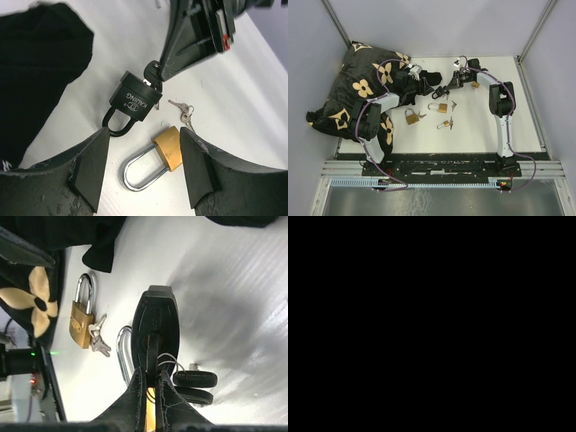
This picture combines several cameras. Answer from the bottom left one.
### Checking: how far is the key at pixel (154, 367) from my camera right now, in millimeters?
135

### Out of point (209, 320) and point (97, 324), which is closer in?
point (209, 320)

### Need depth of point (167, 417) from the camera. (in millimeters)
79

